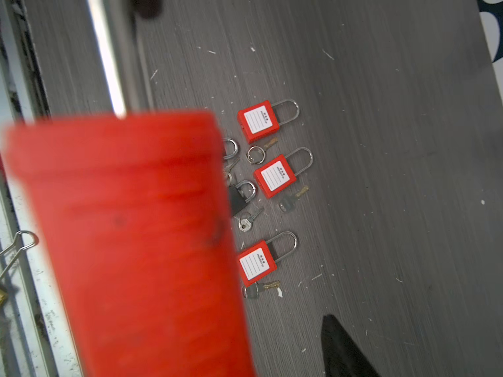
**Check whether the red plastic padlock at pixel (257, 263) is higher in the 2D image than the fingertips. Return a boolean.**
true

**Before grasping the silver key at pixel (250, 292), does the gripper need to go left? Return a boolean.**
true

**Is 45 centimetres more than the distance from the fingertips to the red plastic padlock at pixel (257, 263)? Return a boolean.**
true

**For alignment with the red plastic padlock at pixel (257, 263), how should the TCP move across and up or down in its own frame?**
left by 1.4 centimetres, then down by 10.6 centimetres

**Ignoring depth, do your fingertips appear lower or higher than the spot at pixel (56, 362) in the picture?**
higher

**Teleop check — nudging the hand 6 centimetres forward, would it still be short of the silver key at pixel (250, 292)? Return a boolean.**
true

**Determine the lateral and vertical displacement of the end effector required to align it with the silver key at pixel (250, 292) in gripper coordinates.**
left by 2.4 centimetres, then down by 14.8 centimetres

